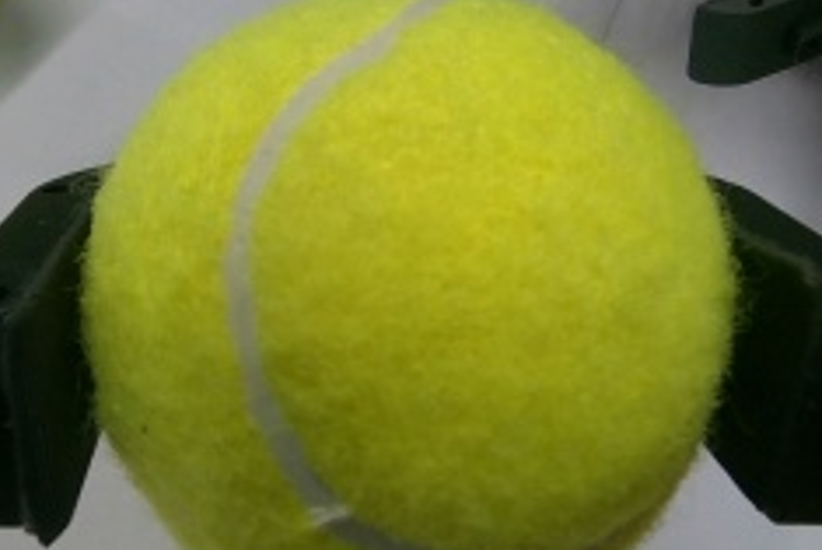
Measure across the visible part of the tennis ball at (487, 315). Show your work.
Actual span ≈ 6.6 cm
Edges: (86, 285), (728, 334)
Apparent span = √((728 − 86)² + (334 − 285)²) = 644 px
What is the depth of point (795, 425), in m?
0.081
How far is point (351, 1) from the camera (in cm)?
7.8
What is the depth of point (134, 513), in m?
0.152
